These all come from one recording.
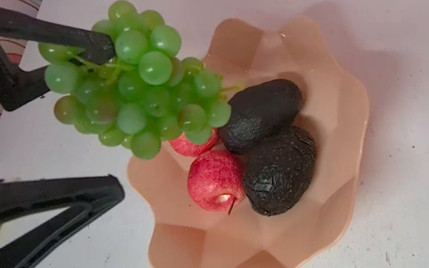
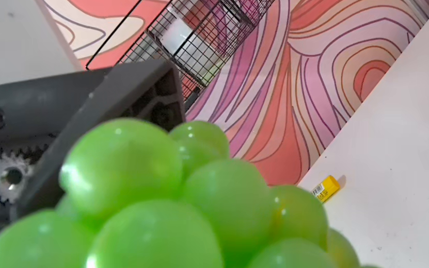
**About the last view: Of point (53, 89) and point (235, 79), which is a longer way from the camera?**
Point (235, 79).

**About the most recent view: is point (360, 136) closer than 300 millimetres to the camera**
No.

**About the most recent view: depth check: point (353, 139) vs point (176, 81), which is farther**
Point (353, 139).

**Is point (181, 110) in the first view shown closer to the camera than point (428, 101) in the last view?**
Yes.

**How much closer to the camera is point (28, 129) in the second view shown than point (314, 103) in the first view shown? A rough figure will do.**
187 millimetres.

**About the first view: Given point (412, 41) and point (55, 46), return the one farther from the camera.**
Point (412, 41).

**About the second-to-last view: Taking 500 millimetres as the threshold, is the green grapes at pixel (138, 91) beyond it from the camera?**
No.

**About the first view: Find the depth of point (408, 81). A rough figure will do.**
305 millimetres.

